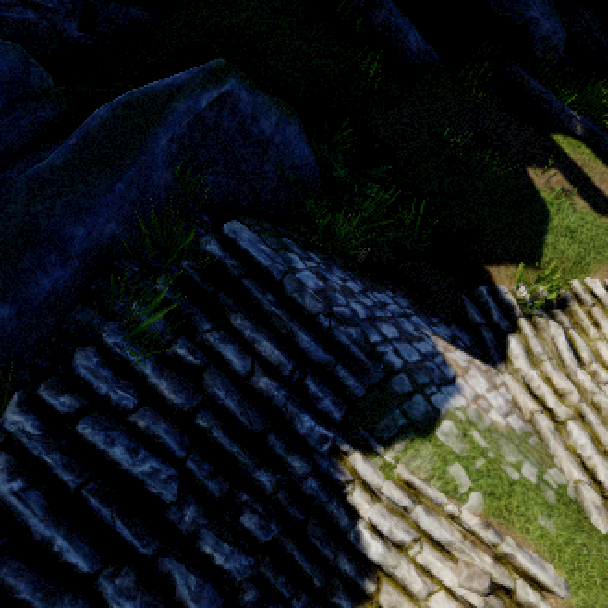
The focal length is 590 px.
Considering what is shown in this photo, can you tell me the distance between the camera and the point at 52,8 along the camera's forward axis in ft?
24.5

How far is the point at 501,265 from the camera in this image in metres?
9.44

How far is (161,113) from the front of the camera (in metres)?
5.89

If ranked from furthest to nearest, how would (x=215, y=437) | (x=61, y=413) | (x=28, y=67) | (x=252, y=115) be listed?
(x=252, y=115), (x=28, y=67), (x=215, y=437), (x=61, y=413)

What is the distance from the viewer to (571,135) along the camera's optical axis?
1069cm

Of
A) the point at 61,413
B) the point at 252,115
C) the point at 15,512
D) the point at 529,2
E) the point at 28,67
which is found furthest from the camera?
the point at 529,2

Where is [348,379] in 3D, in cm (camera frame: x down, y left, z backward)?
(72, -44, -599)

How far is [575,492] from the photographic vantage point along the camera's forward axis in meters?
6.54

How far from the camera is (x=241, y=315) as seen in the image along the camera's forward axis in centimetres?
579

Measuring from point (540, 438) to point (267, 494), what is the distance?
12.1 feet

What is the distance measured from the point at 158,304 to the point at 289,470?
188cm

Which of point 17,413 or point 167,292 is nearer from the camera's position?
point 17,413

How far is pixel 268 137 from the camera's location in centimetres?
710

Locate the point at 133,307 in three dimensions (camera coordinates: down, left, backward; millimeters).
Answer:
(4, 1547, -5388)

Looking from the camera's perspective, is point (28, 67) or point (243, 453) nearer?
point (243, 453)

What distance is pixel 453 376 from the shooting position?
6.93 meters

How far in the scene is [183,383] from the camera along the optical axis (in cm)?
538

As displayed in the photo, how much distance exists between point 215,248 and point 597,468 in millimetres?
4846

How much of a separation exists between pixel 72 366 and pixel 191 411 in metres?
1.06

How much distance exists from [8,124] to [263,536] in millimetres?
4417

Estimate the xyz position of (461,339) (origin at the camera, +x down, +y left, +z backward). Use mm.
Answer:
(432, -2142, -8186)

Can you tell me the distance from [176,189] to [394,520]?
3.91 meters

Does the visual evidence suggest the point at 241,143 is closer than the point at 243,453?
No
